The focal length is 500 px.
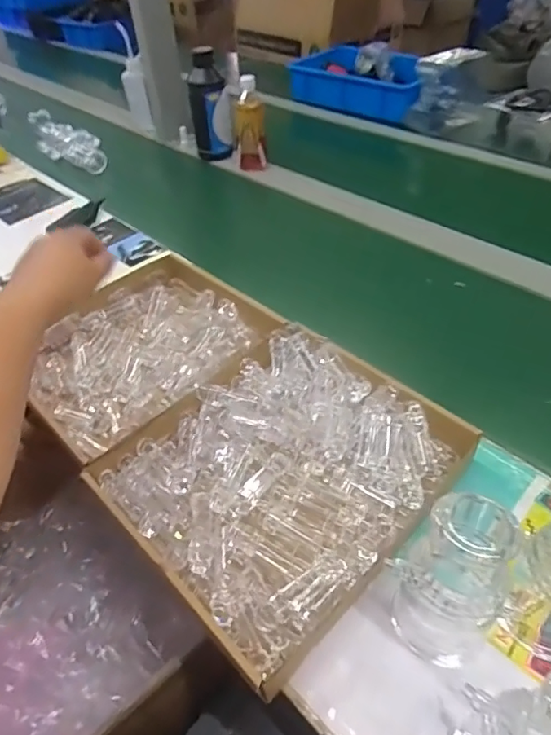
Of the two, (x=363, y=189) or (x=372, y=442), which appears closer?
(x=372, y=442)

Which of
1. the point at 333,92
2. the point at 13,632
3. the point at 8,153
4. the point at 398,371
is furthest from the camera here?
the point at 333,92

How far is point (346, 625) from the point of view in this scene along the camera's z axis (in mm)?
444

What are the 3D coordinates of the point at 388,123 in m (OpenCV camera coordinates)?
(0.290, -0.628, 1.279)

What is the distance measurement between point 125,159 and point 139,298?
618 mm

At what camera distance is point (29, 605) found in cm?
70.7

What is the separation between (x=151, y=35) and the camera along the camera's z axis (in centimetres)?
110.9

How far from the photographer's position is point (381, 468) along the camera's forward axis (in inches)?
19.39

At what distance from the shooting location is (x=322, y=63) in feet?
4.809

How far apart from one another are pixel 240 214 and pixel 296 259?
6.78 inches

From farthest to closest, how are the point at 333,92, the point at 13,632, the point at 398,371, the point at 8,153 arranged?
the point at 333,92 > the point at 8,153 > the point at 398,371 > the point at 13,632

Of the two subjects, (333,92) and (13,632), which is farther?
(333,92)

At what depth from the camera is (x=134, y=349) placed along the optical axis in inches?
25.49

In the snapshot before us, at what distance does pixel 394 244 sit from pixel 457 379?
1.015 ft

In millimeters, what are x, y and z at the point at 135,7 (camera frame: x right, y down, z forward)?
(-303, -781, 1078)

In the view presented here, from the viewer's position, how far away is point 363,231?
103.5cm

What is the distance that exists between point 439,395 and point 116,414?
0.710 meters

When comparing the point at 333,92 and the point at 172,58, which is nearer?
the point at 172,58

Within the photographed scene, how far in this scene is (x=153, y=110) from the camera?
4.056ft

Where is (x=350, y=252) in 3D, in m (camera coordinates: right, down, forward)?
(0.159, -0.245, 1.057)

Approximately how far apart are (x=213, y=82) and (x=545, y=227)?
0.851m

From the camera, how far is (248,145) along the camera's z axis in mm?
1064

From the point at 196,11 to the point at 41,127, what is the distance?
141.1 centimetres
